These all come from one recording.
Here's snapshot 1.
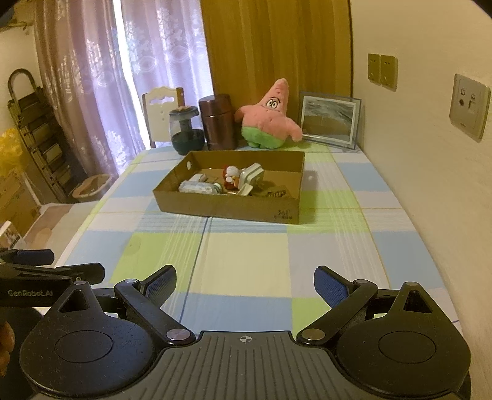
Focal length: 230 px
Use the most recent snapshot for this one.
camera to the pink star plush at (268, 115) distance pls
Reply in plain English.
Relative to the camera, the pink star plush at (268, 115) sits at a depth of 67 cm.
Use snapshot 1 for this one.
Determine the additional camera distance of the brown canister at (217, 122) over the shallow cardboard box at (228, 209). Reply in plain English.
Relative to the camera, the brown canister at (217, 122) is deeper than the shallow cardboard box at (228, 209) by 23 cm.
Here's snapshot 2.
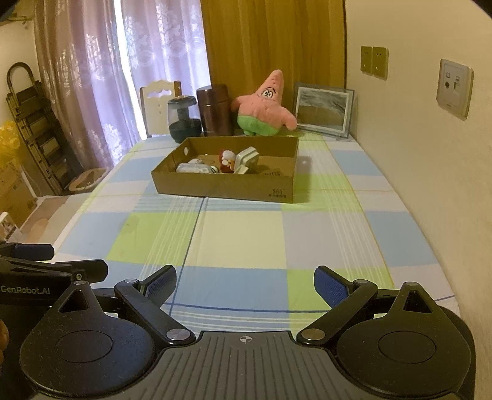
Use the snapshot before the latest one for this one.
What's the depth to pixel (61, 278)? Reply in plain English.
Looking through the camera, pixel (61, 278) is about 12 cm away.
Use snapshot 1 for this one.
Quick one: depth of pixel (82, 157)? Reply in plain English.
The camera sees pixel (82, 157) at a depth of 183 cm.
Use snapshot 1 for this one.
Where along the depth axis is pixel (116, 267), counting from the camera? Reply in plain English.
Pixel (116, 267) sits 41 cm from the camera.
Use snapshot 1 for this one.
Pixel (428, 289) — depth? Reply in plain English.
From the look of it, pixel (428, 289) is 29 cm from the camera.
